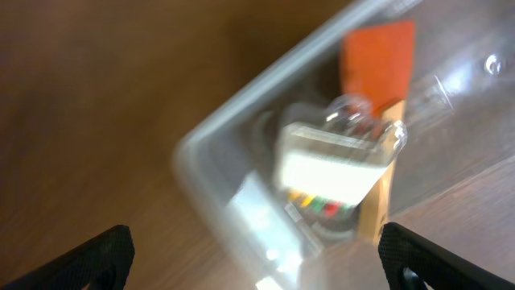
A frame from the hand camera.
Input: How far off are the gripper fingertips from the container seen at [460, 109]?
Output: About 212 mm.
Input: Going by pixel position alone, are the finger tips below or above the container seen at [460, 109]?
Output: Below.
